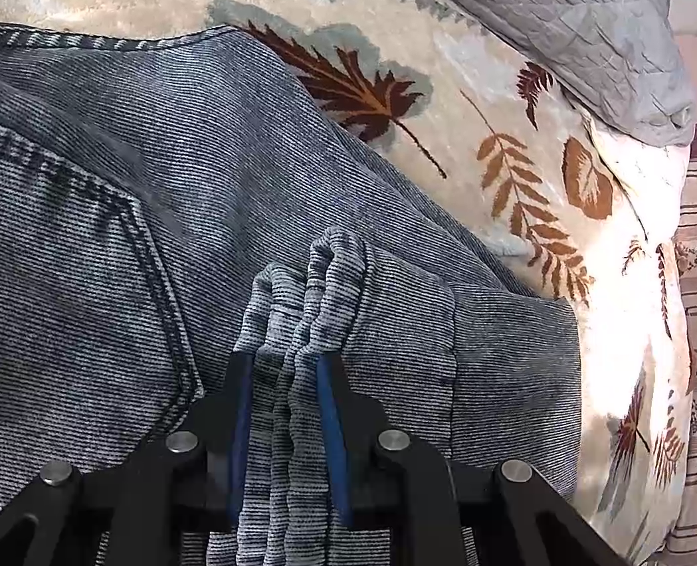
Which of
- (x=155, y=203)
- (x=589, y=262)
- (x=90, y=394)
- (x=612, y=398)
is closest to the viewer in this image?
(x=90, y=394)

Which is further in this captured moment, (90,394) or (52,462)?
(90,394)

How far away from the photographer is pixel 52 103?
0.297ft

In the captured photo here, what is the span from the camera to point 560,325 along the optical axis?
199 millimetres

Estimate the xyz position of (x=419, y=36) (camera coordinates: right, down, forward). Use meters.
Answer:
(0.064, -0.192, 0.278)

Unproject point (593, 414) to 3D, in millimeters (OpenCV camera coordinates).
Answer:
(181, 95, 246)

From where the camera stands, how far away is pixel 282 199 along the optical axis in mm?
133

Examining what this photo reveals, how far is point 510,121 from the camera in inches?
12.36

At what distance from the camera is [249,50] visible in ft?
0.435

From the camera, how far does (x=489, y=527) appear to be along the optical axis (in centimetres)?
6.8

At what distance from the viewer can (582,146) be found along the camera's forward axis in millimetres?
417

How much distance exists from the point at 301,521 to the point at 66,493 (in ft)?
0.225

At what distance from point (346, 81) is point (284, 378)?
165 millimetres

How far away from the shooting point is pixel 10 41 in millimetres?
85

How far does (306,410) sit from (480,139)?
23.3 centimetres

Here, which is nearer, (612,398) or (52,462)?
(52,462)

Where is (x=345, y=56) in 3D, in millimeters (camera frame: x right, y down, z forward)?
(3, -132, 214)

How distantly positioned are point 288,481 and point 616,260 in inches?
16.03

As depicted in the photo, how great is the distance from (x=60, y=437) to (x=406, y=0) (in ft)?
1.233

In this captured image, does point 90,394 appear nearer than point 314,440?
Yes

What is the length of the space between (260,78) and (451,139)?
14.9cm

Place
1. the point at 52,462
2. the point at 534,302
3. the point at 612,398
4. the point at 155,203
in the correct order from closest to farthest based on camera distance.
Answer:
1. the point at 52,462
2. the point at 155,203
3. the point at 534,302
4. the point at 612,398

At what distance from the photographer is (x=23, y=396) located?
0.069 meters
